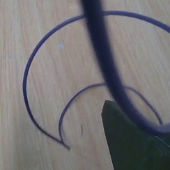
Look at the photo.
Operator: What distance is there between the point at (x=142, y=79) and the point at (x=95, y=164)?
A: 18.6 centimetres
B: 8.9 centimetres
Robot: B
Operator: What distance is there between the point at (x=160, y=29) and the point at (x=157, y=159)?
A: 21.8 centimetres
B: 43.4 centimetres
Robot: A
Operator: What distance is there between the point at (x=40, y=121) and the point at (x=146, y=42)?
A: 7.5 centimetres
B: 13.0 centimetres
Robot: B
Operator: Given 38 centimetres, is the point at (x=95, y=164) nearer the camera than that?
A: No
B: Yes
Robot: B
Operator: Find the distance between the point at (x=146, y=42) and the camera.
A: 27.6 centimetres
B: 57.2 centimetres
Robot: A
